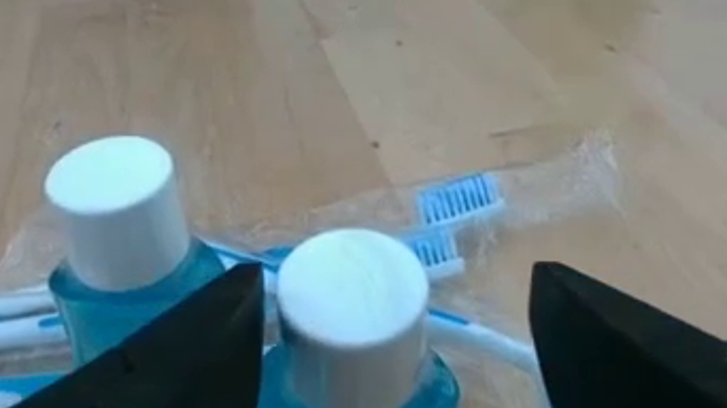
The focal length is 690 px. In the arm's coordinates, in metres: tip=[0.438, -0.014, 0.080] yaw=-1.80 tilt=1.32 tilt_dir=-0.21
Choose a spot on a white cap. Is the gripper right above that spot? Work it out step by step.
White cap: at (353, 275)
Spot straight below the gripper: (396, 287)
Gap right in the picture ≈ -0.006 m
Gap up in the picture ≈ -0.004 m
Picture right, in the arm's axes = (cos(yaw), sin(yaw)) = (cos(-1.80), sin(-1.80)) = (-0.227, -0.974)
Picture up, in the arm's axes = (-sin(yaw), cos(yaw)) = (0.974, -0.227)
Move = gap right * picture right + gap up * picture up = -0.006 * (-0.227, -0.974) + (-0.004) * (0.974, -0.227) = (-0.003, 0.007) m
New position = tip + move = (0.438, -0.014) + (-0.003, 0.007) = (0.435, -0.007) m
Length of the move = sqrt((-0.003)^2 + 0.007^2) = 0.008 m
Lined up (within 0.02 m)? 0.008 < 0.02, so yes
